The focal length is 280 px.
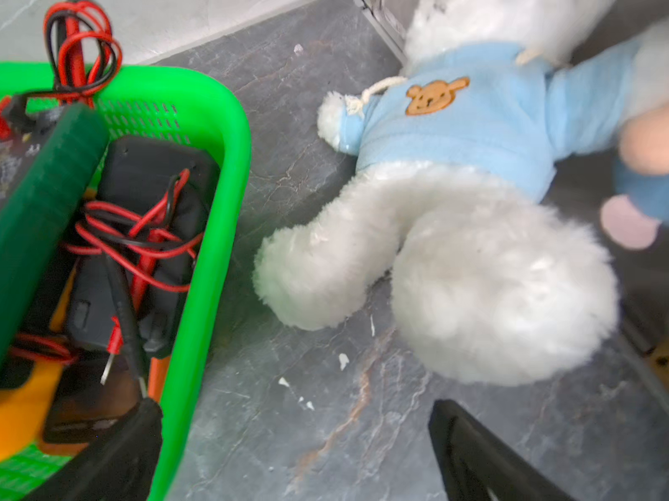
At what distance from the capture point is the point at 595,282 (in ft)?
0.31

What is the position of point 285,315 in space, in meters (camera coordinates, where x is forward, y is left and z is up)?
(0.178, 0.033, -0.039)

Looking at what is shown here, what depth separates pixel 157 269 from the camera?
0.15 metres

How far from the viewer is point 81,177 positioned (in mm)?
140

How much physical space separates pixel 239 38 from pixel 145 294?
335mm

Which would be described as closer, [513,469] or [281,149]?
[513,469]

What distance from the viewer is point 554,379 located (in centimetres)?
21.9

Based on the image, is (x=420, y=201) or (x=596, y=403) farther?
(x=596, y=403)

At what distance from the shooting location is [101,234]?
0.13m

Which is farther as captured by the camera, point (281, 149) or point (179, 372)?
point (281, 149)

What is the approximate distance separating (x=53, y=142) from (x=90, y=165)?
19 millimetres

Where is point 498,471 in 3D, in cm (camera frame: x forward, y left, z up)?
(7.0, -3.7, -4.8)

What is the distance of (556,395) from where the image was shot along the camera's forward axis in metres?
0.22

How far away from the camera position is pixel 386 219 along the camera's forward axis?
0.624 feet

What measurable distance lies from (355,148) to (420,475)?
23.6 centimetres

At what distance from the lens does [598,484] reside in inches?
7.85

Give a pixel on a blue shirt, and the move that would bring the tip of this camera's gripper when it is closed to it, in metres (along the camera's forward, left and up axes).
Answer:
(454, 138), offset (0.086, -0.082, 0.114)

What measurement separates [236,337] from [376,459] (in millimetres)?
128
